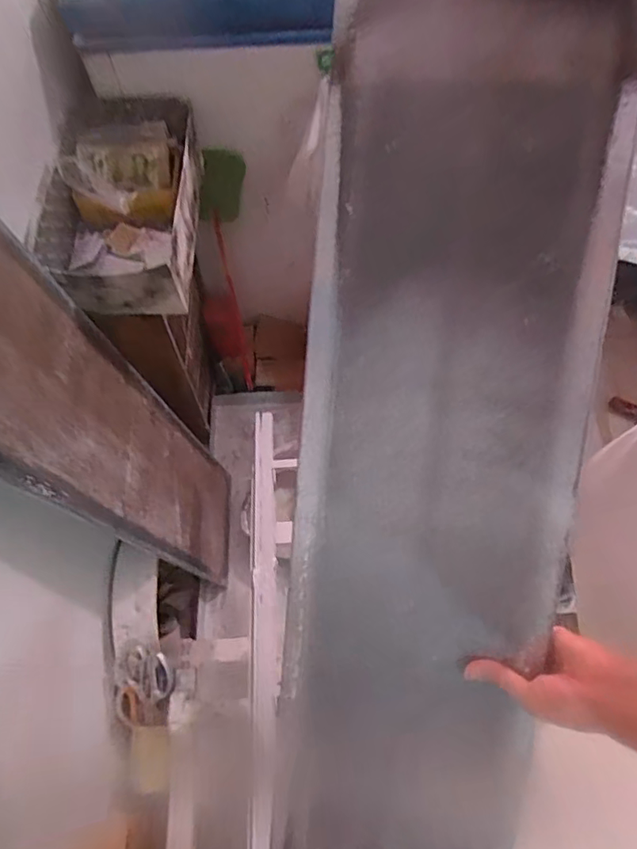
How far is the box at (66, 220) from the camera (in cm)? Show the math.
Endpoints: (116, 97), (116, 315)
Actual size ≈ 33.3 cm
Size in pixels = 315 − 97 = 218 px
Focal length ≈ 530 px
Depth = focal length × actual size ÷ size in pixels = 530 × 33.3 ÷ 218 = 81.0 cm
